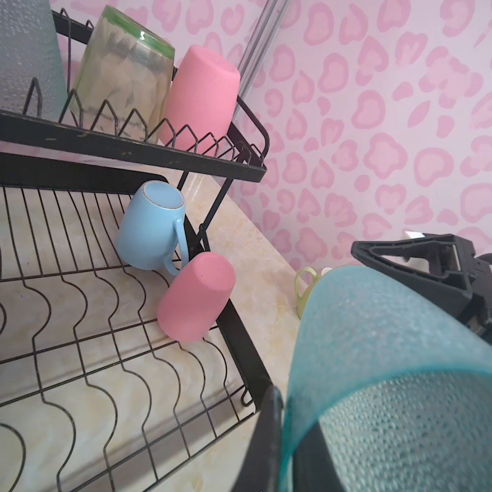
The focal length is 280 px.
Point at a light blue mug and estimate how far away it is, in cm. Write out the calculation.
Position in the image: (152, 233)
Edge pixels: (148, 270), (165, 182)
Span in pixels = √((165 − 148)² + (270 − 182)²) = 90 px
Physical span ≈ 12.2 cm
Depth = focal length × physical span ÷ span in pixels = 280 × 12.2 ÷ 90 = 38.0 cm
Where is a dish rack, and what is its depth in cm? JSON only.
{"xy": [62, 398], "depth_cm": 27.3}
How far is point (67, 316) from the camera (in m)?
0.320
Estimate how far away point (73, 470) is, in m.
0.247
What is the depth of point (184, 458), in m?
0.298
